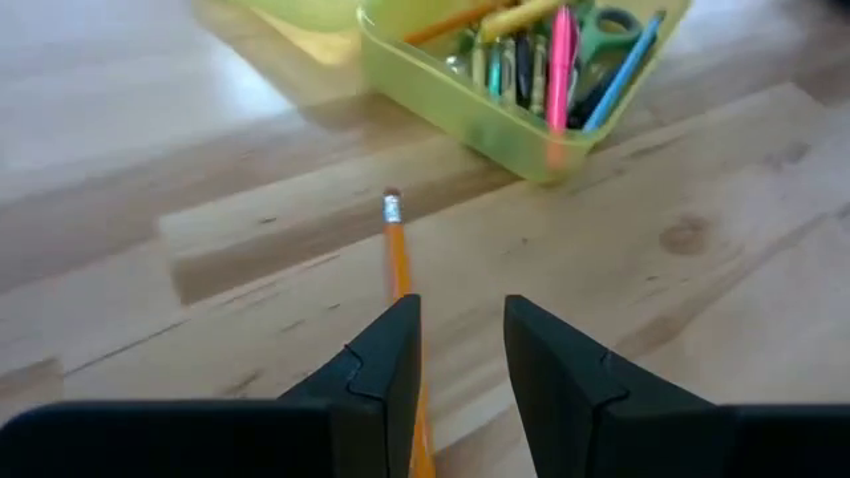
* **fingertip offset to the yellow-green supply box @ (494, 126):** 0.8 inches right; 1.5 inches up; 4.3 inches forward
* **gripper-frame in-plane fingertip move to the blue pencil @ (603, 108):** 3.3 inches right; 1.8 inches up
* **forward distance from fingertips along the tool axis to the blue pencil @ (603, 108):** 5.8 inches
